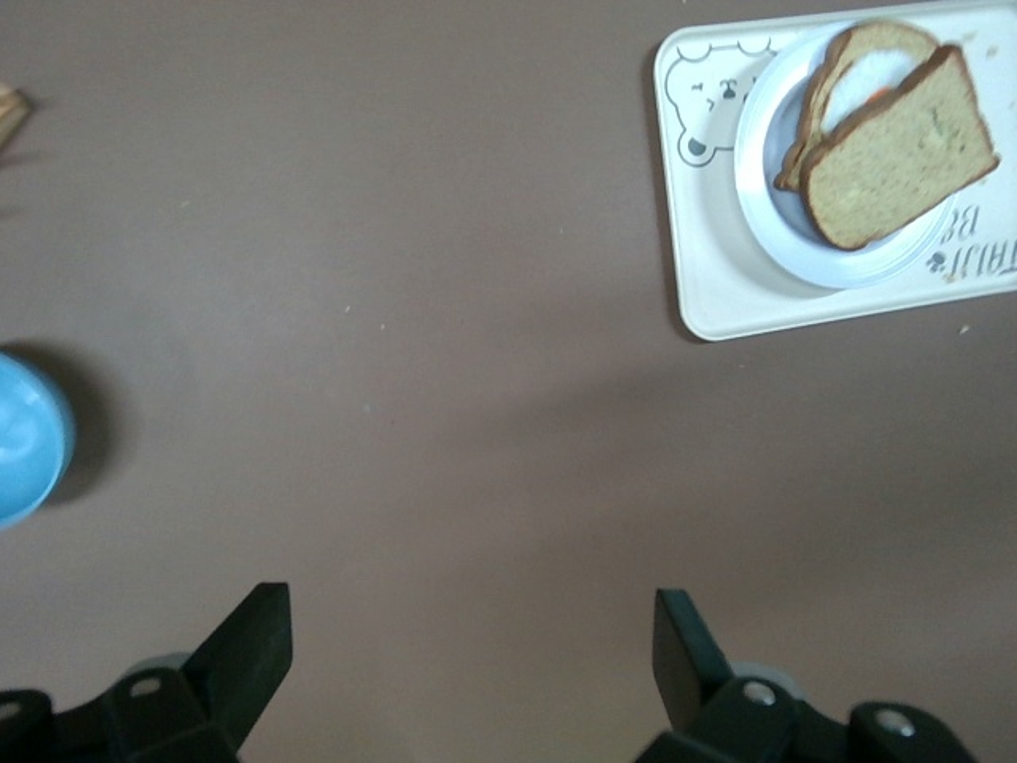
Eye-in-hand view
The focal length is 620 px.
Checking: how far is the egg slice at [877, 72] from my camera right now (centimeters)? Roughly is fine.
approx. 51 cm
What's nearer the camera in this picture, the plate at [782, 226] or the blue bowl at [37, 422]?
the blue bowl
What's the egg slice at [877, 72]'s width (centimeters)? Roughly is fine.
approx. 3 cm
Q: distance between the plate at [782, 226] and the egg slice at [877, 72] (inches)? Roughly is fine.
approx. 5 in
